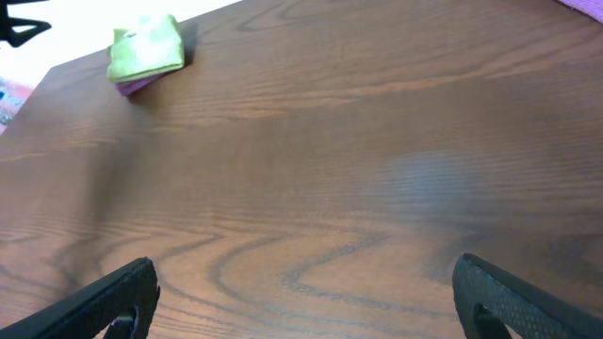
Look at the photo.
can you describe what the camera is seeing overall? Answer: it's looking down at a mostly empty brown wooden surface, with the dark tips of a gripper at the bottom corners. a folded green cloth with something purple under it sits near the top left, and a bit of purple shows at the top right corner. there's also a dark object poking in at the upper left edge.
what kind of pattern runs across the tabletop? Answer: dark wavy wood grain
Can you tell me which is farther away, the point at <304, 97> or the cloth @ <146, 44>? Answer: Ranking the point at <304, 97> and the cloth @ <146, 44> by depth, the farther comes out as the cloth @ <146, 44>.
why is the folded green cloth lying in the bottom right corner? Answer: it's actually near the top left, not the bottom right.
